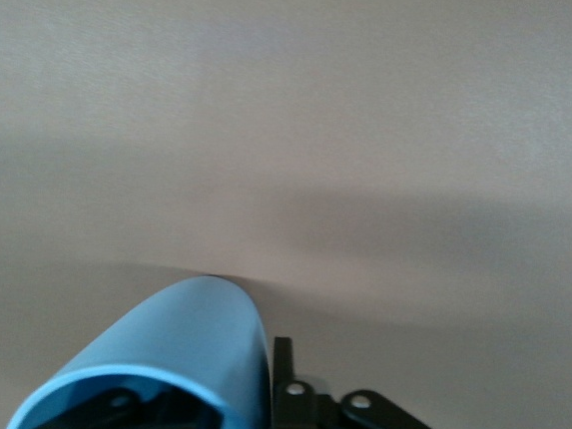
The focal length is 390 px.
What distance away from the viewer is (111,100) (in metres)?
0.186

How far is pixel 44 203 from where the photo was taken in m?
0.196

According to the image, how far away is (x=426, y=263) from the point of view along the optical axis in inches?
7.72

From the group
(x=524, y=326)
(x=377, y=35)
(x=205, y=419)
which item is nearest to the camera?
(x=205, y=419)

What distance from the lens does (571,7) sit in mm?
172

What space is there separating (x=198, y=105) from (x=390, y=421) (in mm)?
153

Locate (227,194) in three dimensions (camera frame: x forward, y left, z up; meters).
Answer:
(0.192, 0.029, 0.010)

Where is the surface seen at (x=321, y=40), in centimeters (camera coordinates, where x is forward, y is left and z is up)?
(17.8, -1.6, 8.0)

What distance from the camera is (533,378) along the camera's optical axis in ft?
0.675

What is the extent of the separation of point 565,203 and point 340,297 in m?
0.119

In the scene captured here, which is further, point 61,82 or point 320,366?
point 320,366

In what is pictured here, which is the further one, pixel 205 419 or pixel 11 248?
pixel 11 248

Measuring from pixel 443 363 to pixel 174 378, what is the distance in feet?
0.516

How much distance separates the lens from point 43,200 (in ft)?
0.643

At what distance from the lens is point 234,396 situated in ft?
0.358

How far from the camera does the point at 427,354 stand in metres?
0.205

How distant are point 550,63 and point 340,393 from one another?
19.4 centimetres

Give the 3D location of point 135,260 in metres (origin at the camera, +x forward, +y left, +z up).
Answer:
(0.200, 0.079, -0.024)

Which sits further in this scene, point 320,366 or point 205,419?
point 320,366

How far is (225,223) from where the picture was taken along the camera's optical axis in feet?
0.640

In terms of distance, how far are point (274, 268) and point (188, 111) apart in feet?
0.292

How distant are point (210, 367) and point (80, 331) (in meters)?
0.134

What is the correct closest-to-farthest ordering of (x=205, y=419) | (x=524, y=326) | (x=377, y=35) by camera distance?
(x=205, y=419), (x=377, y=35), (x=524, y=326)
